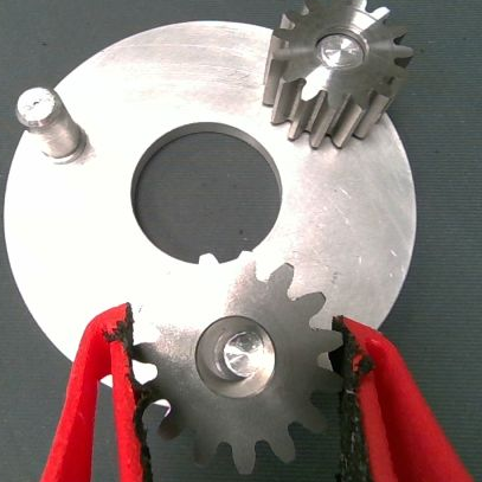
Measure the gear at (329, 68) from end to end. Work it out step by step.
Physical span ~ 3.9 cm
Edges: (271, 38), (391, 101)
Span in the image = sqrt((391 - 271)**2 + (101 - 38)**2) = 136 px
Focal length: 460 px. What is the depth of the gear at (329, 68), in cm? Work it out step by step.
Depth = focal length * physical span / span in the image = 460 * 3.9 / 136 = 13.2 cm
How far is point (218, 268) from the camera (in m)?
0.088
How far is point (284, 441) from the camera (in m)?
0.081
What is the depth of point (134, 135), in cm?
15.8
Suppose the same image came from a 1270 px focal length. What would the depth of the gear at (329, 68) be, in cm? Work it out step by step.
Depth = focal length * physical span / span in the image = 1270 * 3.9 / 136 = 36.4 cm
